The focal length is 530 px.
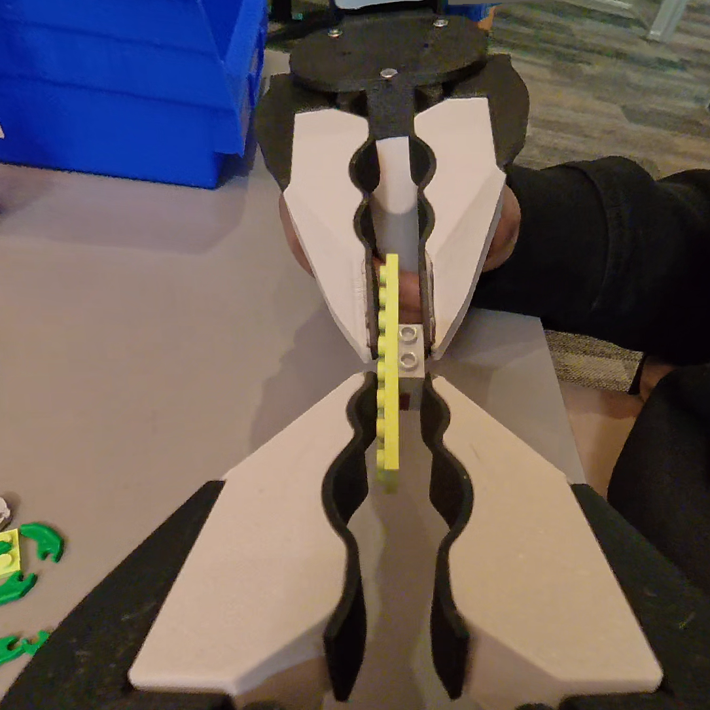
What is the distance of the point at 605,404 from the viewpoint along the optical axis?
0.336 m

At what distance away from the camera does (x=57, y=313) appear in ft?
0.891

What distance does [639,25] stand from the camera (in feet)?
11.396

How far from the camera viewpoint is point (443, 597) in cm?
7.0

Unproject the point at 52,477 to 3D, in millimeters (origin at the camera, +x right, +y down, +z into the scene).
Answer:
(-114, 50, 210)

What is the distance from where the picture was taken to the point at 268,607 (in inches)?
2.74

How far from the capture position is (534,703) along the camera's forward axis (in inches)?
2.25

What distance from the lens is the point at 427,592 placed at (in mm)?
188

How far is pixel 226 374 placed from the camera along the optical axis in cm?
25.6

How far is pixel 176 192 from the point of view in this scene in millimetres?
355

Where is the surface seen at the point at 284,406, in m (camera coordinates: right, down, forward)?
(-0.030, 0.027, 0.246)

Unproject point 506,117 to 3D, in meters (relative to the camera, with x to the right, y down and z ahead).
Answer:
(0.050, -0.072, 0.178)

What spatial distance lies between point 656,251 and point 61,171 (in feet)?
1.157

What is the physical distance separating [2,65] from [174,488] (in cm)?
24.0
